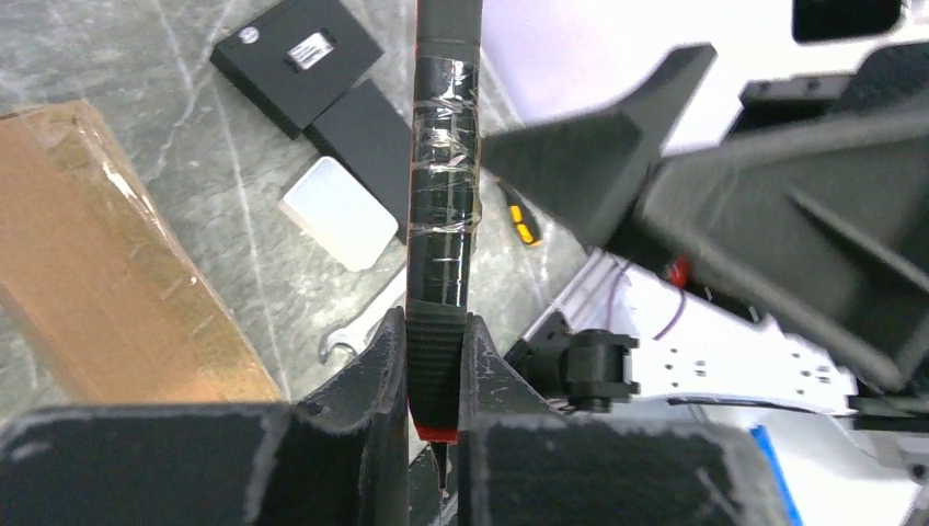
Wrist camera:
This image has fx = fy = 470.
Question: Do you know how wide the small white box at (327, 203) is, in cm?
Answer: 7.3 centimeters

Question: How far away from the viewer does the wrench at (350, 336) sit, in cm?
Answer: Roughly 45.8 centimeters from the viewpoint.

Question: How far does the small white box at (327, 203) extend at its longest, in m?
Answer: My estimate is 0.104 meters.

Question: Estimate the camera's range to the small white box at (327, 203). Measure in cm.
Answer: Roughly 45.2 centimeters from the viewpoint.

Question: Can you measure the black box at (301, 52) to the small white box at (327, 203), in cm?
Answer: ~15.5 centimeters

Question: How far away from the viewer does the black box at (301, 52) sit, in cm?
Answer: It's about 46.5 centimeters away.

